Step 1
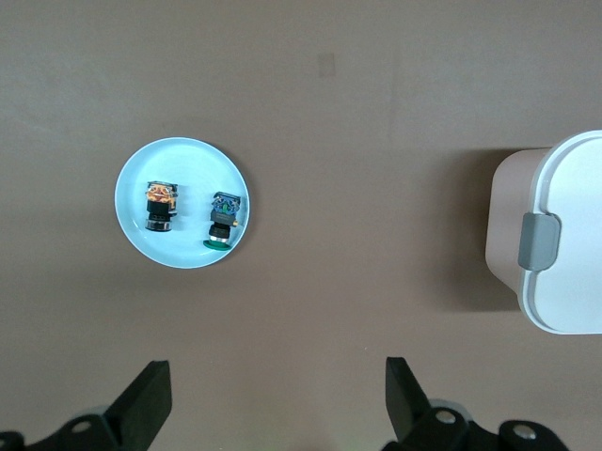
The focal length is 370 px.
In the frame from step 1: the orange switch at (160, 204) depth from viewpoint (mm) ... 495
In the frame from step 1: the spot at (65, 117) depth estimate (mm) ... 492
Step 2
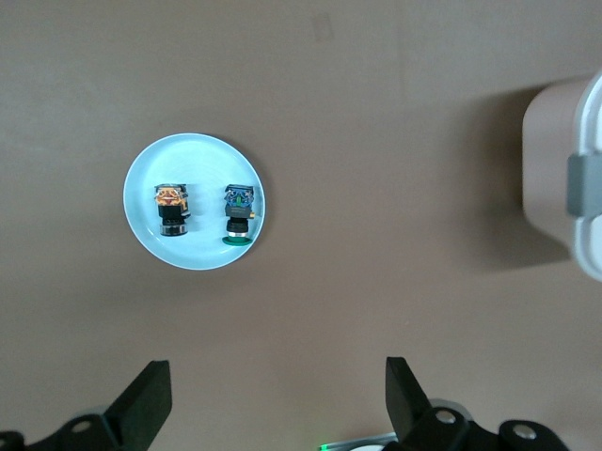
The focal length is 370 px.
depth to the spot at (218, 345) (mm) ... 564
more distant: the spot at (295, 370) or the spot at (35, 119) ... spot at (295, 370)
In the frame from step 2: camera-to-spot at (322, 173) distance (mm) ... 496
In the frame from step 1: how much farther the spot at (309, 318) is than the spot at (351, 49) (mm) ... 85
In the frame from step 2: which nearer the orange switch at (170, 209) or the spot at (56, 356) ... orange switch at (170, 209)
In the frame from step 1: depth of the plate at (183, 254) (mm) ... 538
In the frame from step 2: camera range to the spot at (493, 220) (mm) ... 524
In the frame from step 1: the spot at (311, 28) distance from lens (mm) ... 481
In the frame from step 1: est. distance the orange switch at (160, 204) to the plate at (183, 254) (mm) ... 84
